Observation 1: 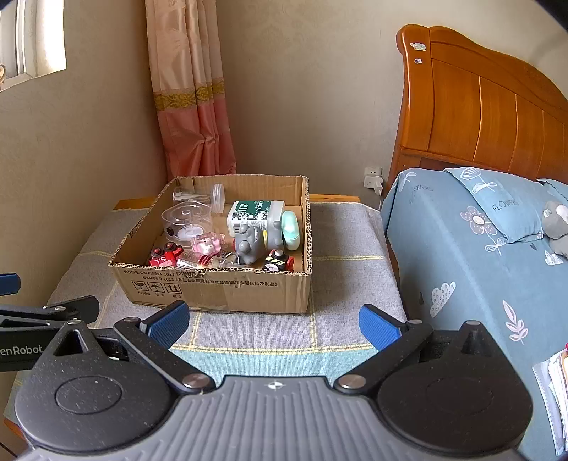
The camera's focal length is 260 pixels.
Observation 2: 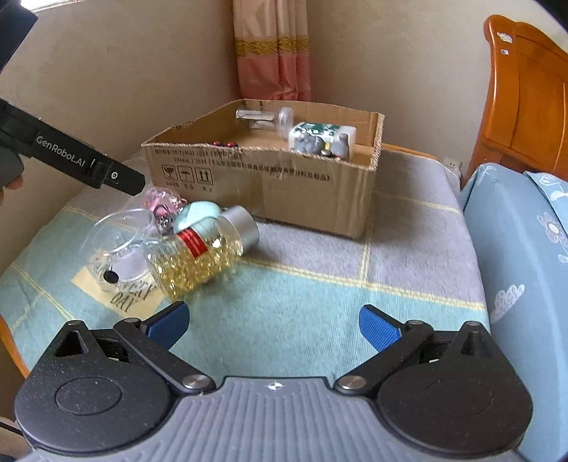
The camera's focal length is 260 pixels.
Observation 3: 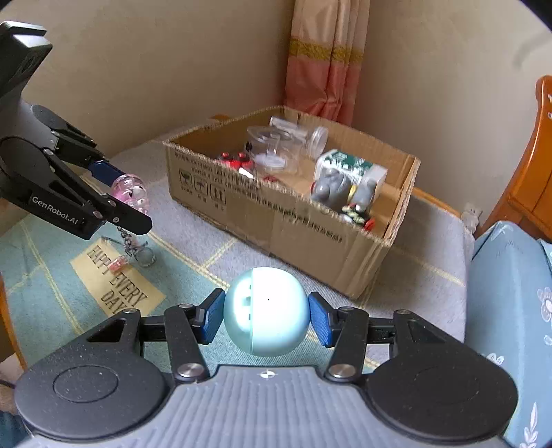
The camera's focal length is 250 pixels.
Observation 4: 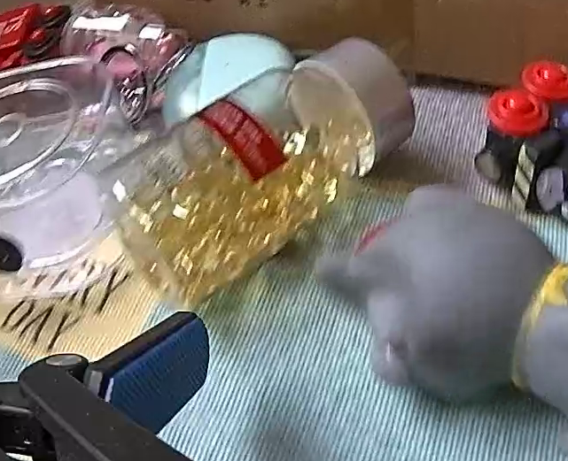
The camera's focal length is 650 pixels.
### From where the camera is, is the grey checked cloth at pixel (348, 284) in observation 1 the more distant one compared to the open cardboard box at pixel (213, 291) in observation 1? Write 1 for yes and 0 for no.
1

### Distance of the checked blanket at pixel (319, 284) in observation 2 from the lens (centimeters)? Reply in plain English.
It's roughly 21.4 cm from the lens.

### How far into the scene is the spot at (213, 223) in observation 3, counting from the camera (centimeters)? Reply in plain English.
Estimated at 28.3 cm.

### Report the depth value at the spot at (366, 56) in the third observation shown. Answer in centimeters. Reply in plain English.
Roughly 78.6 cm.

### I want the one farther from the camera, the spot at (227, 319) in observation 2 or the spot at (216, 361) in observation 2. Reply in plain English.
The spot at (227, 319) in observation 2 sits farther back.

